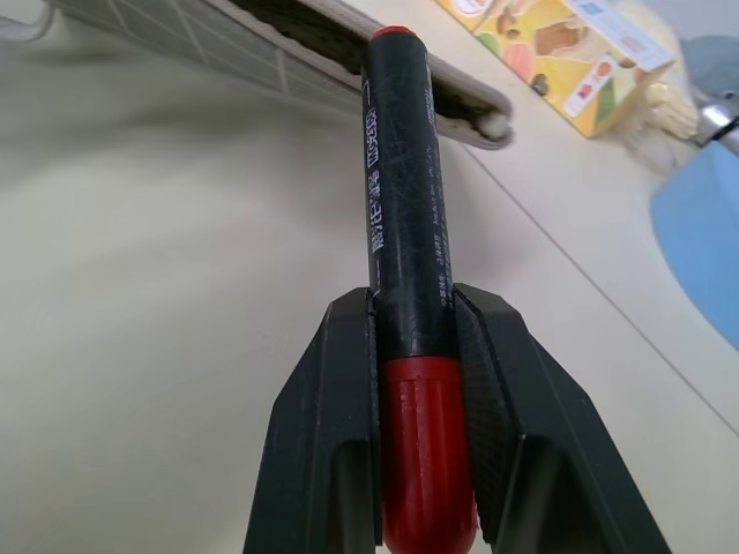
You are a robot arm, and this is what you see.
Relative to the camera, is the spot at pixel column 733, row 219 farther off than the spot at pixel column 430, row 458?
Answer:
yes
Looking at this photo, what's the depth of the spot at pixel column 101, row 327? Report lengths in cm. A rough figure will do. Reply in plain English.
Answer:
It's about 14 centimeters away.
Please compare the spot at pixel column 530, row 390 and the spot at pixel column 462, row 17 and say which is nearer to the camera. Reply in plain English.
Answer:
The spot at pixel column 530, row 390, by the look of it.
